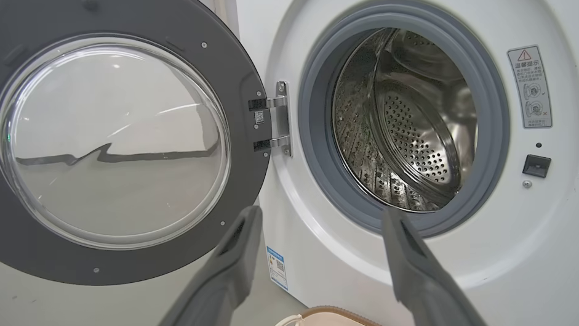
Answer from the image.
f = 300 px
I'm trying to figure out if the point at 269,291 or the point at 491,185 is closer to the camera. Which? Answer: the point at 491,185
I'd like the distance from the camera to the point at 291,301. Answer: 735 millimeters
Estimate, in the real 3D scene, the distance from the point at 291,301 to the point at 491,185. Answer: 557 millimeters
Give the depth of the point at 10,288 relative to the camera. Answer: 840 millimeters
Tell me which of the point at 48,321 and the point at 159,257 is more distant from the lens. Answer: the point at 48,321
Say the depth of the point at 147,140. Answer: 434 millimeters
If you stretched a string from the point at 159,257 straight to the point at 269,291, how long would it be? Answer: 355 millimeters
